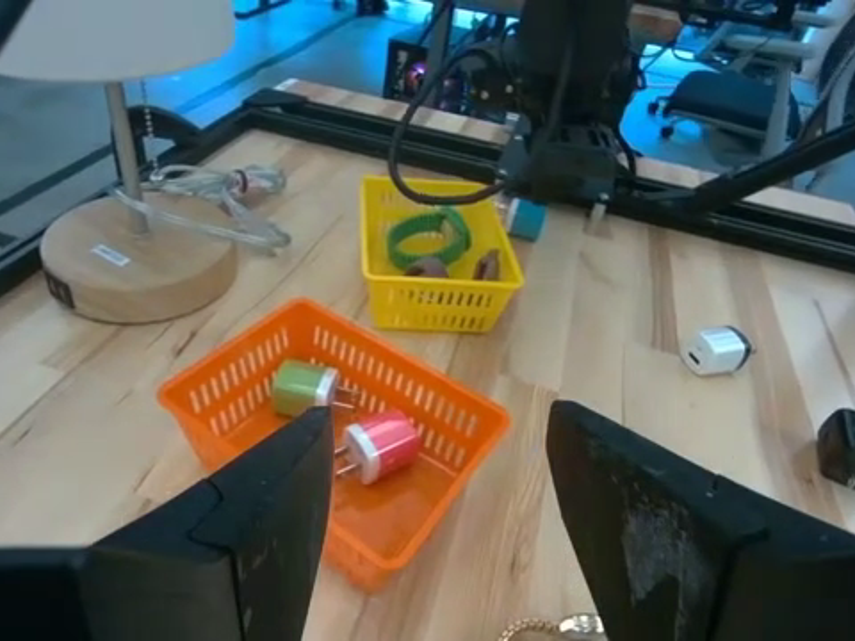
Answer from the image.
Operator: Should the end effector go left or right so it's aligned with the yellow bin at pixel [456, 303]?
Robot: Right.
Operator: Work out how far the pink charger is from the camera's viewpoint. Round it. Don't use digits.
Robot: Thirty-two centimetres.
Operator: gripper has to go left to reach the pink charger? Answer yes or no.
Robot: Yes.
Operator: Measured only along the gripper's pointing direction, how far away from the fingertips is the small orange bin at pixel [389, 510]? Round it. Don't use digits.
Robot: Seventeen centimetres.
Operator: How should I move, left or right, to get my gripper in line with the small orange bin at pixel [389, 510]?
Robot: Left.
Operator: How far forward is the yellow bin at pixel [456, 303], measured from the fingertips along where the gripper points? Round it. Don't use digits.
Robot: Thirty centimetres.
